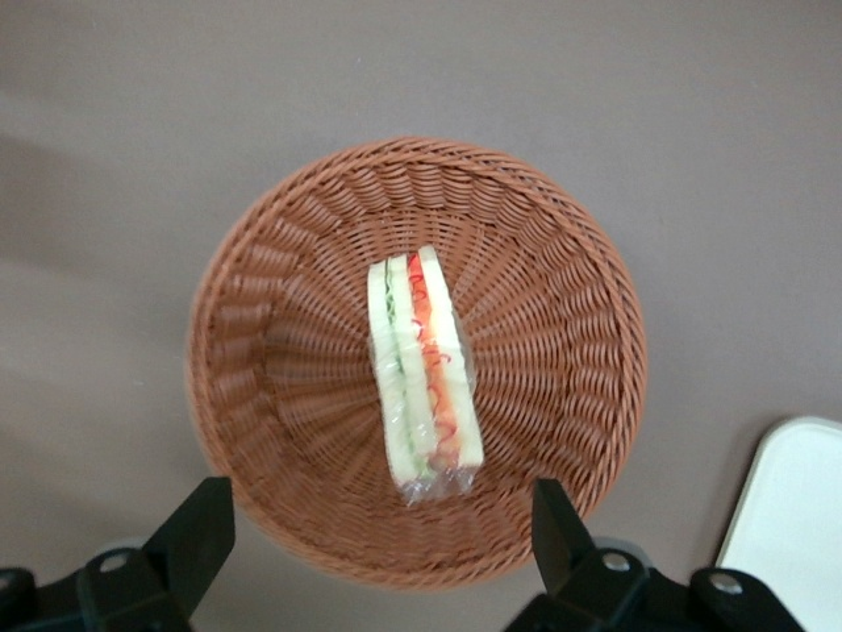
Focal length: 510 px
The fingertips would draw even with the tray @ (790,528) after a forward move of 0.206 m.
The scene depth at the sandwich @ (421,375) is 0.276 m.
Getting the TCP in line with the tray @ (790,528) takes 0.295 m right and 0.142 m down.
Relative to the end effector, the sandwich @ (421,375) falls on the right.
